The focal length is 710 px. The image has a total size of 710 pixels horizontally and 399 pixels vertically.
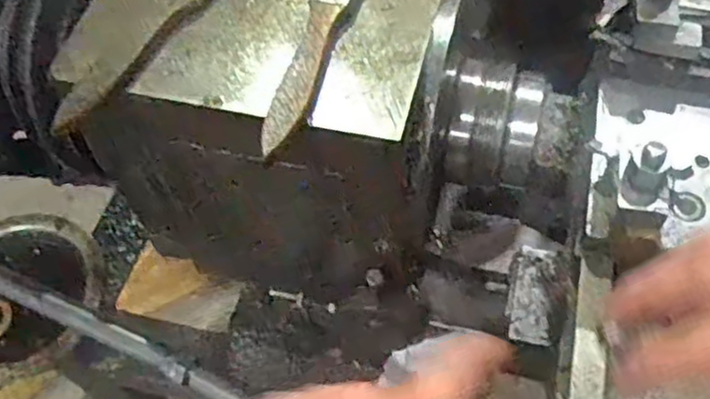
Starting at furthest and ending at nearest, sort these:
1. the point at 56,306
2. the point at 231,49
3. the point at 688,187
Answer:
the point at 56,306, the point at 688,187, the point at 231,49

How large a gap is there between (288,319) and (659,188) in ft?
1.083

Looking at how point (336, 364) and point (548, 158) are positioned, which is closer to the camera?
point (548, 158)

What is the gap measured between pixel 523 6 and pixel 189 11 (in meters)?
0.328

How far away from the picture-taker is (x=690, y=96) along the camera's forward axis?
436 mm

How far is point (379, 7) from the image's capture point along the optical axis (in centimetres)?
35.8

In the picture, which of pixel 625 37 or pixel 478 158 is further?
pixel 625 37

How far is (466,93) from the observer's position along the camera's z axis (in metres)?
0.380

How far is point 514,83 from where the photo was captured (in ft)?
1.247

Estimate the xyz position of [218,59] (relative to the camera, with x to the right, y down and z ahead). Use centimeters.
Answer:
(-6.5, -6.8, 34.5)

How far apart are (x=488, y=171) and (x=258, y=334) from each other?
0.963ft

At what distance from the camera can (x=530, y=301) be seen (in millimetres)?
434

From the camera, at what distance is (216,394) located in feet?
1.383

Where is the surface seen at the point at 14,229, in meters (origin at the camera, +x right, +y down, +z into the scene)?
(-0.271, 0.024, 0.588)

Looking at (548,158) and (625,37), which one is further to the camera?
(548,158)

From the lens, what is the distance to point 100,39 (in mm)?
350

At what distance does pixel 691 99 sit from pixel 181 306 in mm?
1121

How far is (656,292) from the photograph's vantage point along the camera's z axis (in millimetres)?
253

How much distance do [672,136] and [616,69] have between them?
0.180 feet

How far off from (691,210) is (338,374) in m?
0.311

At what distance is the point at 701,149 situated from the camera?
41.6 centimetres

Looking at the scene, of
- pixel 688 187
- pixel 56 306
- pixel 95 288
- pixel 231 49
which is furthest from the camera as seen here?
pixel 95 288

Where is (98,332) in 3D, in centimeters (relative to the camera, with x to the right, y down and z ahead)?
(-15.4, 8.0, 44.2)
